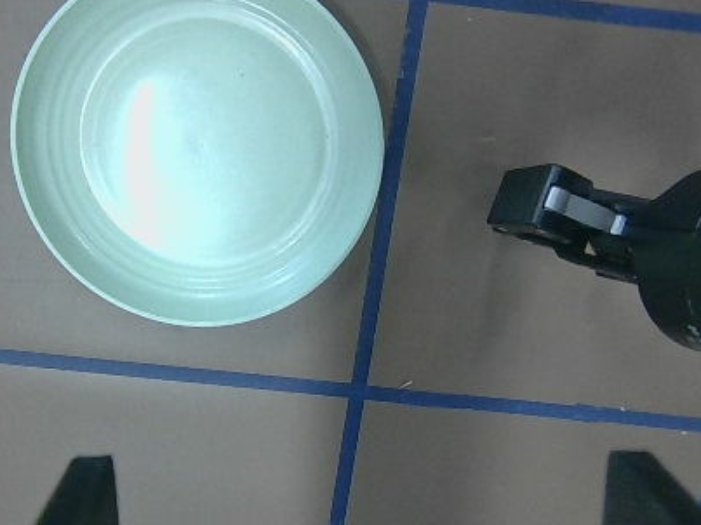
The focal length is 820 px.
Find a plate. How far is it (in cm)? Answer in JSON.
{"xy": [200, 126], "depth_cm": 44.5}
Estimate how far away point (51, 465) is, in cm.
51.8
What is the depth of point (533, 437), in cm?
51.4
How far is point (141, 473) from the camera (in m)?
0.52
